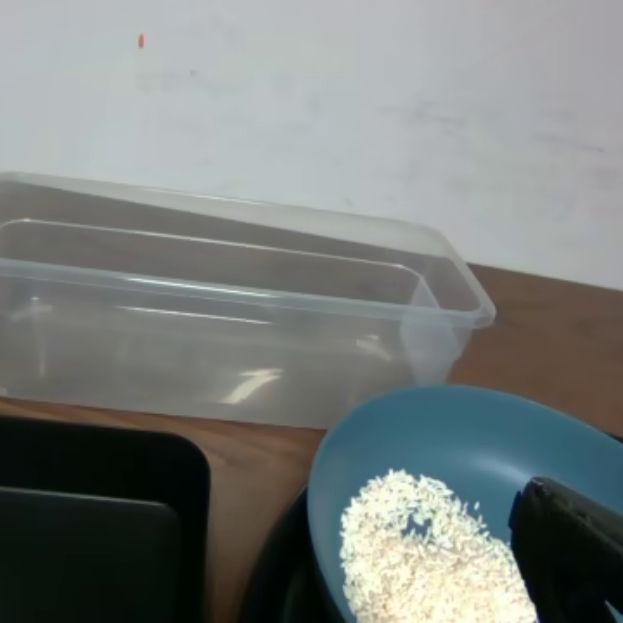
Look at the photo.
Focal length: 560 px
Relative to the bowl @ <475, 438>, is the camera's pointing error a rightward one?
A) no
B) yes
A) no
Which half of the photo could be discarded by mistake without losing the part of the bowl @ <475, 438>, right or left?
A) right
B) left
B) left
